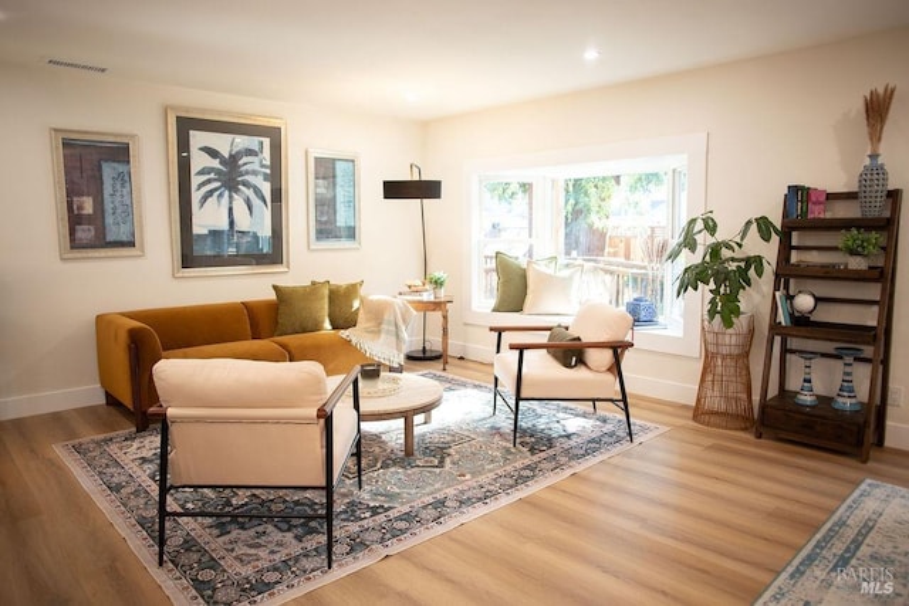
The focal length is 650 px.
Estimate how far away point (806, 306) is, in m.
4.07
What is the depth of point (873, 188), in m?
3.74
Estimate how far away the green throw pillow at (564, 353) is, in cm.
430.1
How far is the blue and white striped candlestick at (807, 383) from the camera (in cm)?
408.6
